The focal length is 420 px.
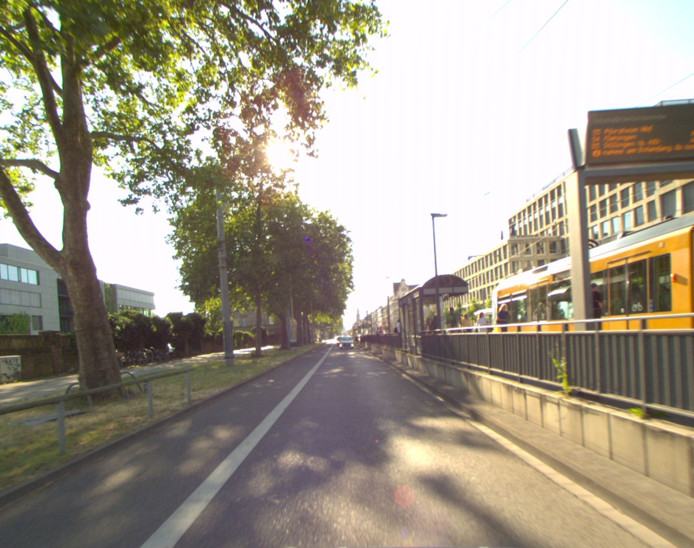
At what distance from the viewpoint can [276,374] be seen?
57.7 feet

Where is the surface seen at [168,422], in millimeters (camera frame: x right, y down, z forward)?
(-3422, 2848, 7598)

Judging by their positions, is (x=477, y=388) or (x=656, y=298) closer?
(x=477, y=388)

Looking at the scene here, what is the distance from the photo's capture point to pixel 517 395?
6550 millimetres

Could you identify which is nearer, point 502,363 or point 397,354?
point 502,363

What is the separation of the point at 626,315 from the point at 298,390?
918 centimetres

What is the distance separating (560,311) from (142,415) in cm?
1381

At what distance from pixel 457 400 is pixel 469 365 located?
2.76 ft

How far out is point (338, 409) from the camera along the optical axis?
8957 mm

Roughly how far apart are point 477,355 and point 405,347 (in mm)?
12500

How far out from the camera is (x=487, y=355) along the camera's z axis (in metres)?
8.09

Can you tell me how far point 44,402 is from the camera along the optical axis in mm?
11199

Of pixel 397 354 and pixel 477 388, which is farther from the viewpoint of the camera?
pixel 397 354

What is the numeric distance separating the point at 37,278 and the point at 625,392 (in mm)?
84911

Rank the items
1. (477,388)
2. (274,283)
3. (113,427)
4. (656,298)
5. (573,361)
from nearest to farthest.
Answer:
1. (573,361)
2. (113,427)
3. (477,388)
4. (656,298)
5. (274,283)

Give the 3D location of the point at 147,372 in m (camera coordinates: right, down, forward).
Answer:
(-10.65, 5.26, 21.52)

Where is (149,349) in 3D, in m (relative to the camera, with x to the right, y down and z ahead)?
(-16.62, 6.36, 34.20)

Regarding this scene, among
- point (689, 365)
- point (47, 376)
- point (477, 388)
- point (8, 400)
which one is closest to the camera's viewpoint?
point (689, 365)

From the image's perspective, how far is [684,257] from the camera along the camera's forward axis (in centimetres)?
923

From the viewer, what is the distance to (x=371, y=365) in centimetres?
2084

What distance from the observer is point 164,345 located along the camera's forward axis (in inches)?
1373

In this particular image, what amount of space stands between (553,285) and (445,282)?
3.73 meters

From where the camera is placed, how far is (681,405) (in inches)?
132
